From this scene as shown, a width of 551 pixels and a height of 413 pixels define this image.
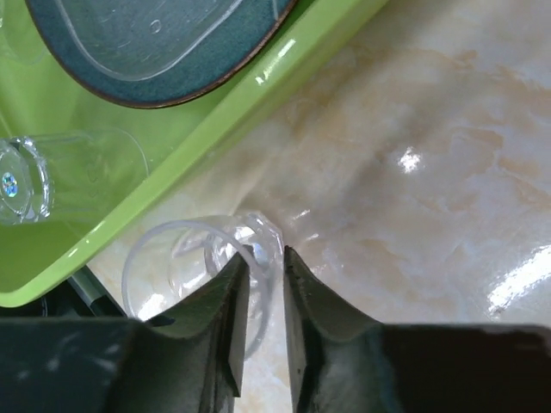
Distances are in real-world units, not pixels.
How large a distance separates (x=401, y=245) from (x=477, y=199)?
39 millimetres

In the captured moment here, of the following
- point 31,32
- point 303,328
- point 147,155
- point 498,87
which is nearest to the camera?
point 303,328

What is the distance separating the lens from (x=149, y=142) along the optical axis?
21.9 centimetres

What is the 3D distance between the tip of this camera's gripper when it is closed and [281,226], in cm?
4.5

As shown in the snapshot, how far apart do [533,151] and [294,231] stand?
114 millimetres

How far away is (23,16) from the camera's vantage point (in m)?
0.239

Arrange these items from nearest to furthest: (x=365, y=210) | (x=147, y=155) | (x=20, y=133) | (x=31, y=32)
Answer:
(x=365, y=210)
(x=147, y=155)
(x=31, y=32)
(x=20, y=133)

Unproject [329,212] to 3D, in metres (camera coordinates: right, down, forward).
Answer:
(0.028, 0.002, 0.179)

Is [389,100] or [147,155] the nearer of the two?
[389,100]

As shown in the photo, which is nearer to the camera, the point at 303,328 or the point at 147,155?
the point at 303,328

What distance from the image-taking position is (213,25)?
16.4 centimetres

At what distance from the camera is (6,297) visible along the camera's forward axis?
7.12 inches

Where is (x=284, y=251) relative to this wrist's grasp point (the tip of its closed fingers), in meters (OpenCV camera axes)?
(0.008, -0.002, -0.003)

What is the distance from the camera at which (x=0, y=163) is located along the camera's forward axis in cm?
17.8

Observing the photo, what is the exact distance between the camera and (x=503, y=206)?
145 millimetres

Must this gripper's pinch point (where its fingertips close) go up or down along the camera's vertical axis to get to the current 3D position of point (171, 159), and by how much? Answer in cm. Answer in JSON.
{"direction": "up", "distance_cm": 3.7}

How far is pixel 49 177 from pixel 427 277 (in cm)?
19.9

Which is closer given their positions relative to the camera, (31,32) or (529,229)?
(529,229)

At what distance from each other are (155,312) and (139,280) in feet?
0.089

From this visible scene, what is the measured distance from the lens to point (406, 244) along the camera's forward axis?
0.165m

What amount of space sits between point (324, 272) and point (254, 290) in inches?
1.78

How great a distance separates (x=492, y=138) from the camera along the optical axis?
142 mm

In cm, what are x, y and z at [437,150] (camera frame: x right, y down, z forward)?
(7.3, -2.7, 15.2)

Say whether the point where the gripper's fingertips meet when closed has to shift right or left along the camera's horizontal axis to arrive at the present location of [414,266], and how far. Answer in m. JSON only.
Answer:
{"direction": "right", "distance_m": 0.072}

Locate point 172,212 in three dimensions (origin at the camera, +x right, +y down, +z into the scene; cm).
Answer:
(-6.8, 0.2, 22.4)

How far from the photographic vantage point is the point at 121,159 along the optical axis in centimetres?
22.9

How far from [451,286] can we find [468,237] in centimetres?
2.5
